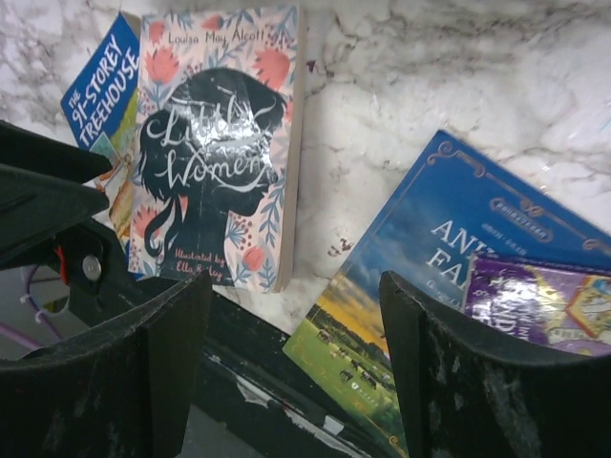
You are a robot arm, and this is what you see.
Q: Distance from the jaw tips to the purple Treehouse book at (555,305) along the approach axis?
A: Roughly 1.6 cm.
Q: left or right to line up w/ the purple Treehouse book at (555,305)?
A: Right.
